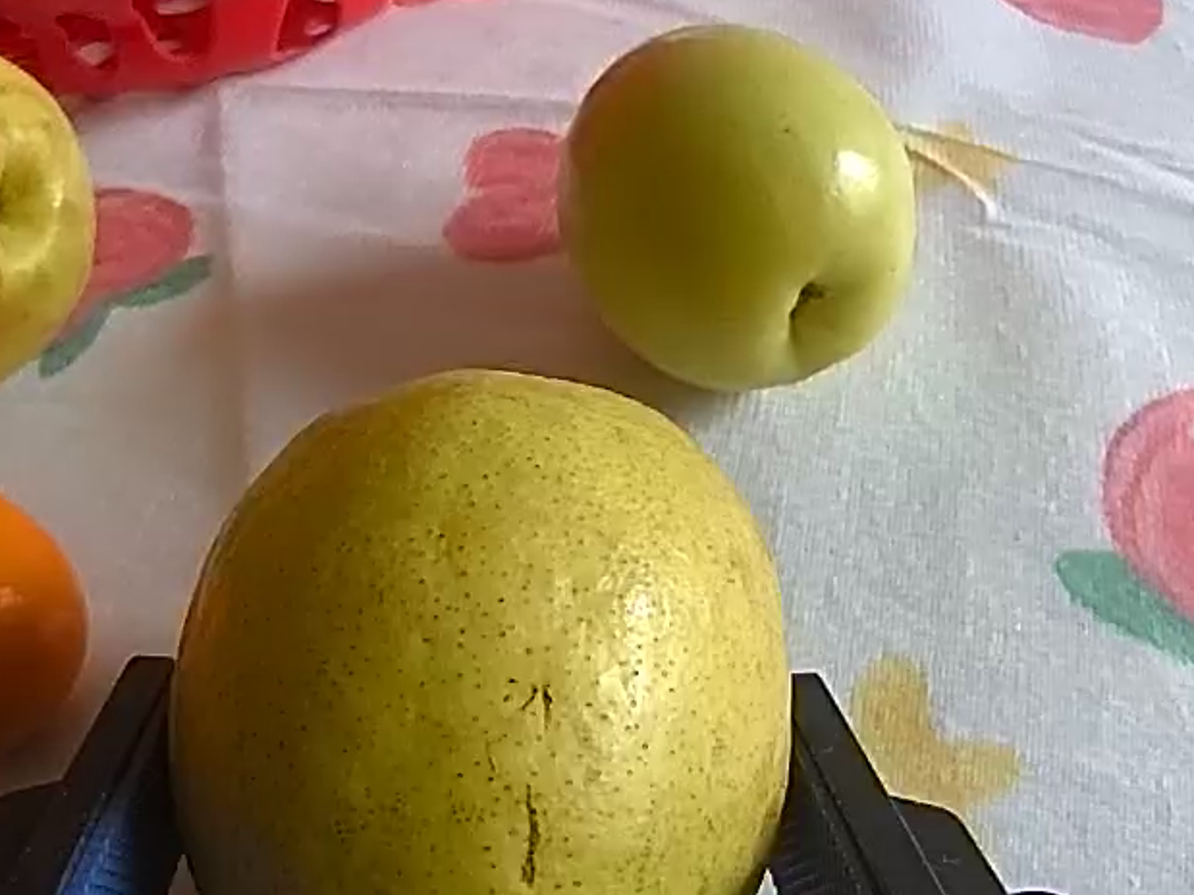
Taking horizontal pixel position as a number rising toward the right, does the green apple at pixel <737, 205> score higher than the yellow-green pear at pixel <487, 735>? yes
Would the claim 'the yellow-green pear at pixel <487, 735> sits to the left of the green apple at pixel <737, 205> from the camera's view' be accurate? yes
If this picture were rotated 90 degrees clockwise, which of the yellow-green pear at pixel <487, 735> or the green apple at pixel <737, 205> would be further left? the yellow-green pear
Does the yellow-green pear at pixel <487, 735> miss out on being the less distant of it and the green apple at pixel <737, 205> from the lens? no
